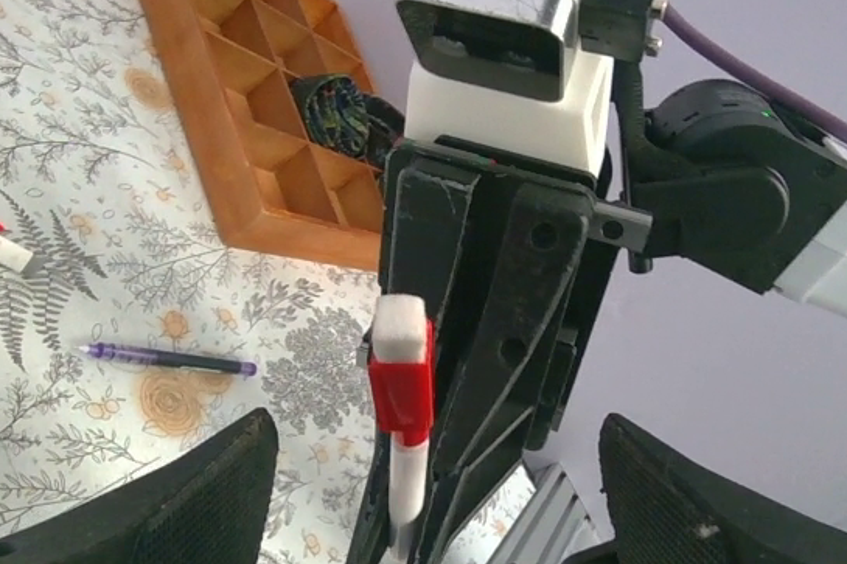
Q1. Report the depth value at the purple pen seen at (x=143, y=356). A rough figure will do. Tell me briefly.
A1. Close to 39 centimeters.

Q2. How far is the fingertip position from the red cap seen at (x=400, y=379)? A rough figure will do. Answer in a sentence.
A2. The gap is 2 centimeters.

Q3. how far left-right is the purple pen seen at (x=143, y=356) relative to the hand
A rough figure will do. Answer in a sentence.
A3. It comes to 18 centimeters to the left.

